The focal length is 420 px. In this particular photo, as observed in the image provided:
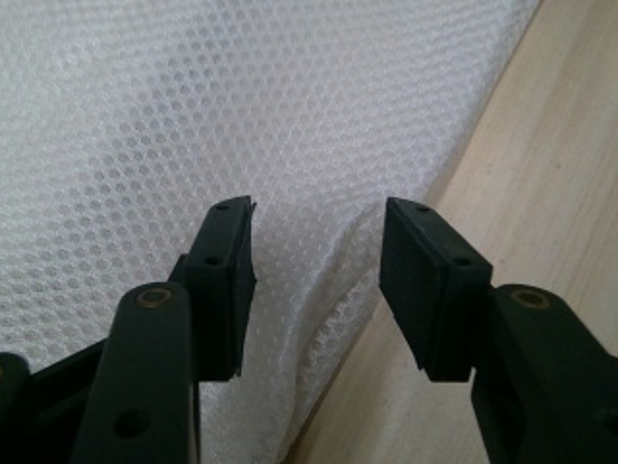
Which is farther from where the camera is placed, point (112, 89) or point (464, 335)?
point (112, 89)

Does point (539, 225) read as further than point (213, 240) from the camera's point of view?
Yes

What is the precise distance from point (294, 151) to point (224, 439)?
0.084 m

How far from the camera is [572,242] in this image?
0.129 meters

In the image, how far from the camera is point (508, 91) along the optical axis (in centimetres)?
13.5

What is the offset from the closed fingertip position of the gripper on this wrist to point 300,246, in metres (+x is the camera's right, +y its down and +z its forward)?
(-0.007, 0.002, 0.010)

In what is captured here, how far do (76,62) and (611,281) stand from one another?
0.175 meters

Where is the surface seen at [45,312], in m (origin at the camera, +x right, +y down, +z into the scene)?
(-0.074, 0.023, 0.114)

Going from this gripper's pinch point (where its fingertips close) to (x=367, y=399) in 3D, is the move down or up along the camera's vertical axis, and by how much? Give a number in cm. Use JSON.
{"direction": "down", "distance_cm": 4.5}

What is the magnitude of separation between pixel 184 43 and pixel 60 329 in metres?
0.092

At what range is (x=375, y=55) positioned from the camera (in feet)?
0.436

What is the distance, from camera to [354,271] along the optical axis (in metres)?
0.122

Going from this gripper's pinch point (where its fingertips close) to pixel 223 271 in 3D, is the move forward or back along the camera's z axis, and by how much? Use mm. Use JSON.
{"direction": "back", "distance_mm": 39}

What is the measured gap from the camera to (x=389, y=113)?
0.130 m

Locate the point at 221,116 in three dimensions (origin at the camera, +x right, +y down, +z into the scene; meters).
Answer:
(-0.027, -0.035, 0.127)

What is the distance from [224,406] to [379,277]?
0.184 feet

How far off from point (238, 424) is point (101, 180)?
0.263ft

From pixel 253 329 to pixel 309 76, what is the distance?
0.257 ft

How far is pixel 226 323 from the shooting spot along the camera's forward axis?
2.97 inches

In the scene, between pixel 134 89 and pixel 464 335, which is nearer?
pixel 464 335

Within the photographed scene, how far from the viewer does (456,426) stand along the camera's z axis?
118 millimetres

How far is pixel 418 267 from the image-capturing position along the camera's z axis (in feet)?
0.276

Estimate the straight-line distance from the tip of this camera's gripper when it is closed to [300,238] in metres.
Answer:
0.013

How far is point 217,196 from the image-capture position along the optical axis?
0.123 m

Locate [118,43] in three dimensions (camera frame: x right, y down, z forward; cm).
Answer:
(-5.9, -5.9, 12.7)
